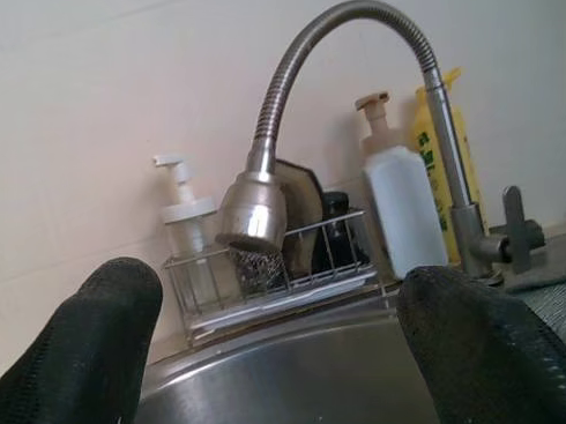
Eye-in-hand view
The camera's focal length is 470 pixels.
Operator: When you look at this picture and think about how far things are from the camera, which would you say is nearer, the surface at [132, 170] or the surface at [372, 13]? Reply in plain English.
Robot: Should be the surface at [372, 13].
Operator: The surface at [133, 214] is how far from the camera, in m? No need to be exact. Reply in plain English.
Robot: Depth: 0.50 m.
Operator: depth from camera for the surface at [119, 294]
Use m. No need to be exact. Reply in plain English.
Robot: About 0.08 m.
Operator: Depth reading at the surface at [108, 332], in m? No need to be exact. Reply in plain English.
Robot: I'd estimate 0.07 m.
Operator: Guess how far the surface at [496, 151] is from the lens. Use m. No need to be exact. Reply in plain English.
Robot: 0.54 m, roughly.
Operator: Give the depth of the surface at [181, 282] relative to the camera. Use m. No need to be exact. Reply in plain English.
Robot: Its depth is about 0.46 m.
Operator: Give me the direct distance from the surface at [132, 170] to the surface at [181, 282]. Use m. No need to be exact. Reply in plain English.
Robot: ~0.14 m
